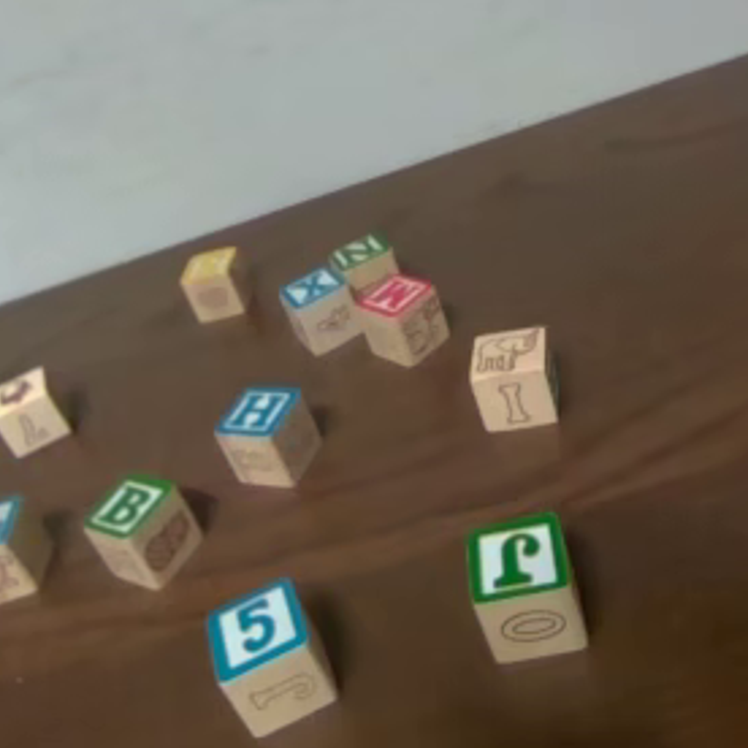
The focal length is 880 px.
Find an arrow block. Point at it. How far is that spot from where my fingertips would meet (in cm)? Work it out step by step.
Where the fingertips would meet: pixel (377, 614), depth ≈ 9.5 cm
Arrow block: pixel (510, 353), depth ≈ 35.7 cm
Ahead = object depth - fingertip depth = 35.7 - 9.5 = 26.2 cm
Right of the fingertips ≈ 5.3 cm
Down from the fingertips ≈ -1.0 cm
Straight-line distance = sqrt(ahead^2 + right^2 + down^2) = sqrt(26.2^2 + 5.3^2 + (-1.0)^2) = 26.7 cm
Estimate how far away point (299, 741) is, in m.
0.274
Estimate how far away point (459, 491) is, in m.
0.344
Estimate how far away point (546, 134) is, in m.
0.602
